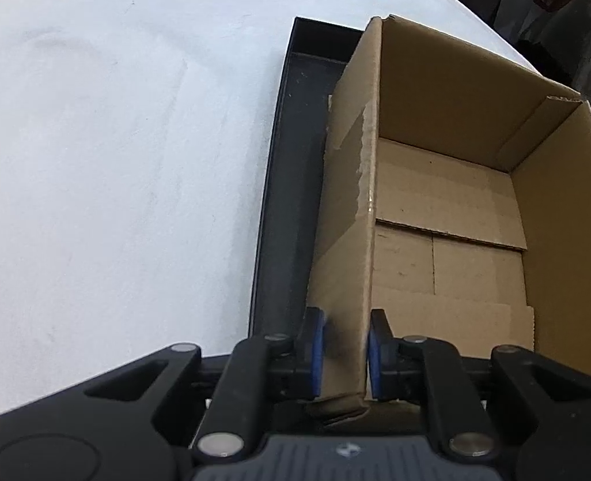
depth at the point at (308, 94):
11.4 in.
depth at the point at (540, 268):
9.2 in.
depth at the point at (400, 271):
9.1 in.
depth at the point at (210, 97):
10.7 in.
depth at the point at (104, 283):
8.1 in.
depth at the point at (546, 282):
8.9 in.
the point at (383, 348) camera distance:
4.2 in.
